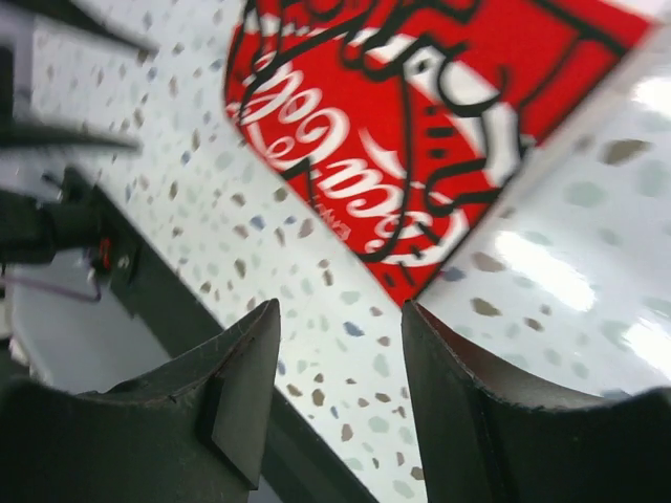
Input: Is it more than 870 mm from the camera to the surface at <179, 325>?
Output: no
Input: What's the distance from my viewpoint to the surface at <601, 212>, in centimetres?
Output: about 22.5 cm
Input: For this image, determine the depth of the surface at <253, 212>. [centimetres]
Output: about 38.8 cm
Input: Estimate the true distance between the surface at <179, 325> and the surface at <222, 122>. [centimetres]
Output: about 25.3 cm
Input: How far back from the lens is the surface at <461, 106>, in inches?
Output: about 9.2 in
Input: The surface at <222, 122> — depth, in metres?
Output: about 0.388 m
